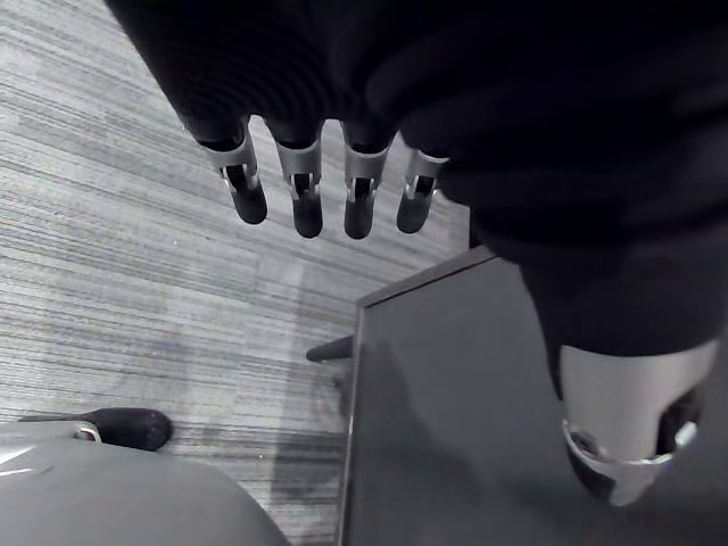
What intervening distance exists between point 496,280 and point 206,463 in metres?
0.519

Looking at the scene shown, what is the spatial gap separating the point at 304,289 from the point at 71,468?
0.518 meters

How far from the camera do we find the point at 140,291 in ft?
1.713

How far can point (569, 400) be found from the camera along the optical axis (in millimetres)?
69

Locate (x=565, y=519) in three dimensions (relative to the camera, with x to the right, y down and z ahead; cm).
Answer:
(10.4, 12.8, 18.4)

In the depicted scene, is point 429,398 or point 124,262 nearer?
point 429,398

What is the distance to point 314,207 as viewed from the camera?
6.85 inches

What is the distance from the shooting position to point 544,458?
7.90 inches

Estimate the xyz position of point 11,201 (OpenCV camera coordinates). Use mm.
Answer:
(-498, -112, 465)

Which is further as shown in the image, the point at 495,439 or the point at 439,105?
the point at 495,439

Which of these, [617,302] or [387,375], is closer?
[617,302]

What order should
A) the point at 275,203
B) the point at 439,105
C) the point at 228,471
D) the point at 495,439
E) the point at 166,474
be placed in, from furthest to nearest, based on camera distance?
the point at 275,203 → the point at 228,471 → the point at 495,439 → the point at 166,474 → the point at 439,105

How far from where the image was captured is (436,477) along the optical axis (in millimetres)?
272

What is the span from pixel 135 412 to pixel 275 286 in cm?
27.8

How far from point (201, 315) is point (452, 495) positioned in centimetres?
46.7

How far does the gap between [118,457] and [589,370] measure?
204mm

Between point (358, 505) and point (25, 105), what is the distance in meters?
0.713

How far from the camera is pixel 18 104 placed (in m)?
0.488

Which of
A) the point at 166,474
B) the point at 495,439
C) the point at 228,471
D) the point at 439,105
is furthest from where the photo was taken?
the point at 228,471

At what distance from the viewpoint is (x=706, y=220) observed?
3.9 cm

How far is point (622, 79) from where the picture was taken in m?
0.036

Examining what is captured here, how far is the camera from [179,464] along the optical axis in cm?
18.0

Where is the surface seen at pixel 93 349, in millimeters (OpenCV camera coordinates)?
(-393, 94, 481)
